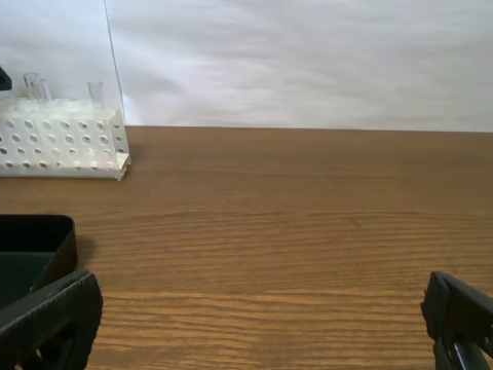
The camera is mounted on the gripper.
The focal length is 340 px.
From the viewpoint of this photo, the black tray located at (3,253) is 13.1 inches away.
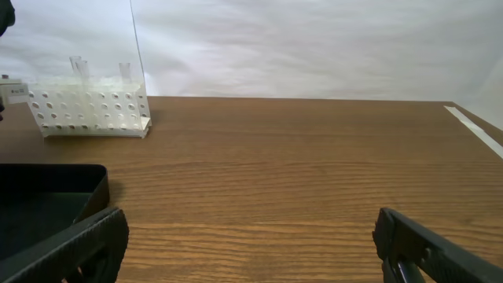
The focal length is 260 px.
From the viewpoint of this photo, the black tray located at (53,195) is 13.1 inches away.
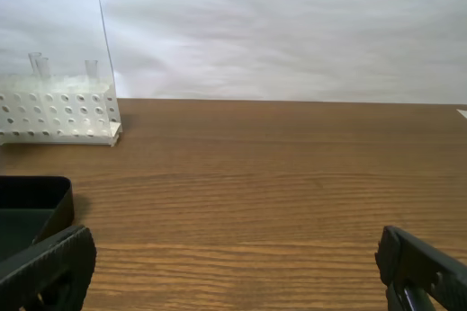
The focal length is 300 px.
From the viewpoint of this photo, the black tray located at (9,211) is 13.1 inches away.
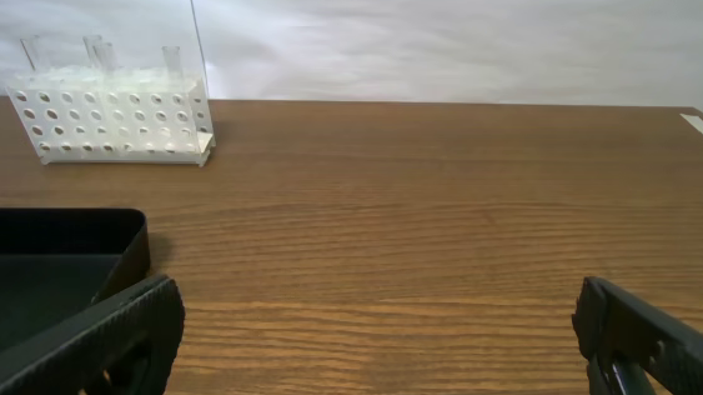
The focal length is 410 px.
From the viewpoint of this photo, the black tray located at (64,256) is 13.0 inches away.
